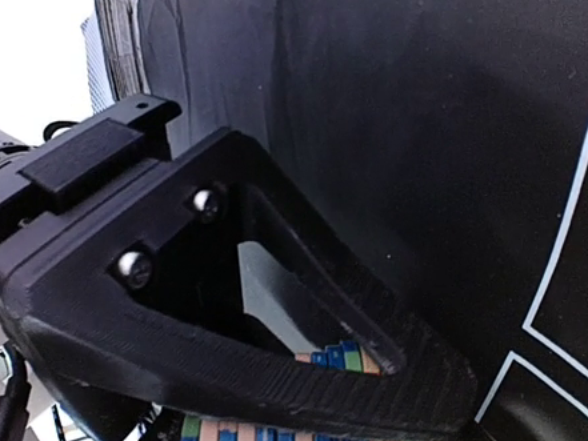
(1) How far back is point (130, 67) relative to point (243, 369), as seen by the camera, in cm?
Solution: approximately 20.8 cm
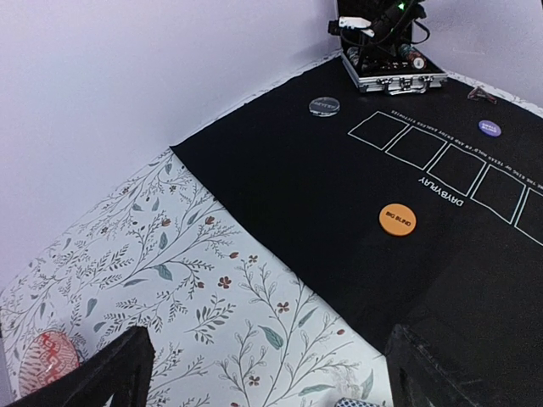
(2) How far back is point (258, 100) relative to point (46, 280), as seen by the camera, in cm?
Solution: approximately 22.3 cm
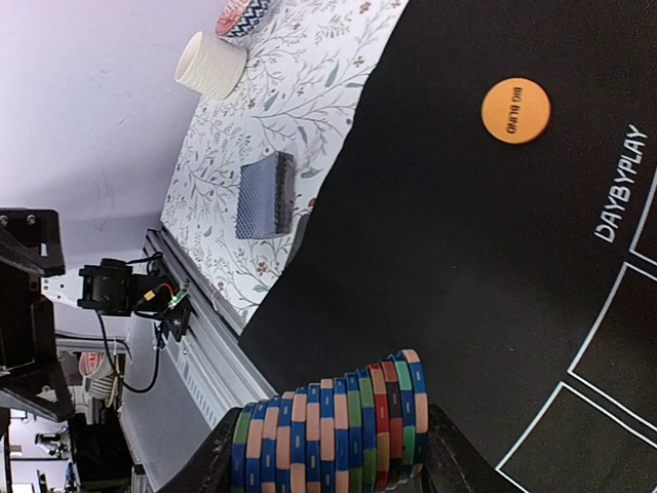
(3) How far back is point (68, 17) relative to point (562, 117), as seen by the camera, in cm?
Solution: approximately 24.4 cm
